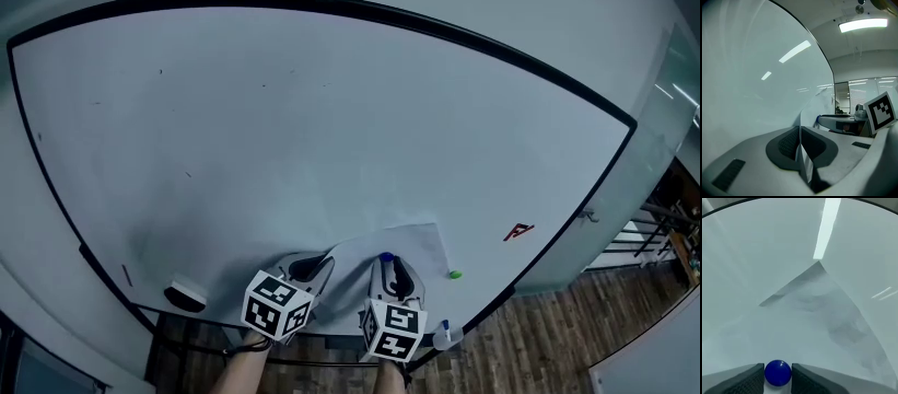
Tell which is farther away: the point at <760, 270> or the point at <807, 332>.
point at <760, 270>
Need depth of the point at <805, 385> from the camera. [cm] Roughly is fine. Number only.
7
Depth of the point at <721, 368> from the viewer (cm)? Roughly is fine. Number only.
9
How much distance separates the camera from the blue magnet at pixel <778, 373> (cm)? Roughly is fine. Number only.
9
